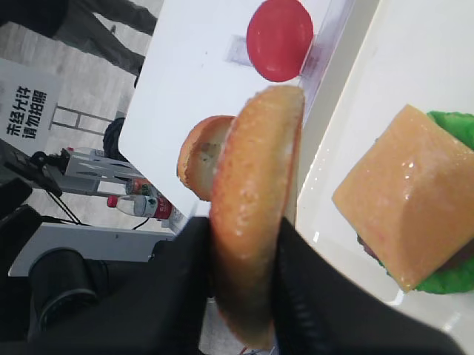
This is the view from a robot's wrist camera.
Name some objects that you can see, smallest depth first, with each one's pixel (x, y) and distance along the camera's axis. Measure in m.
1. bread bun half: [252, 186]; 0.104 m
2. green lettuce: [460, 279]; 0.227 m
3. orange cheese slice: [409, 197]; 0.231 m
4. white tray: [420, 53]; 0.301 m
5. red round button: [280, 32]; 0.349 m
6. bread bun half: [200, 152]; 0.351 m
7. plastic bottle: [161, 208]; 1.090 m
8. plastic bottle: [144, 186]; 1.181 m
9. plastic bottle: [91, 151]; 1.380 m
10. white paper sign: [29, 97]; 2.355 m

